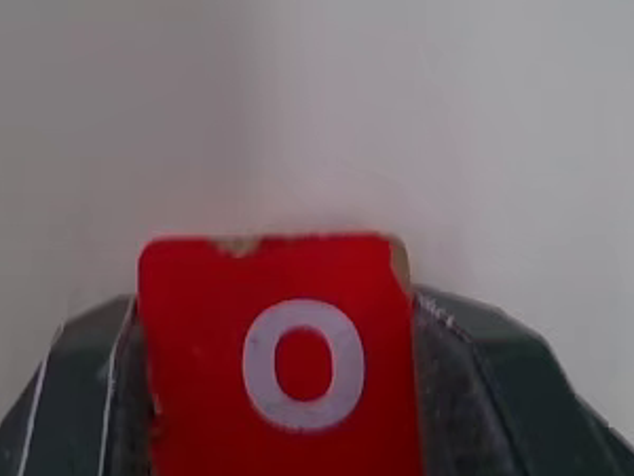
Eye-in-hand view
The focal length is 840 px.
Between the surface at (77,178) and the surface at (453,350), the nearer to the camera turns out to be the surface at (453,350).
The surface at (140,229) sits 10.3 centimeters from the camera.
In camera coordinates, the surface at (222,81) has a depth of 10.7 centimeters.
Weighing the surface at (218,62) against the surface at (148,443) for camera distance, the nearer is the surface at (148,443).
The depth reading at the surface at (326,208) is 10.6 centimeters.
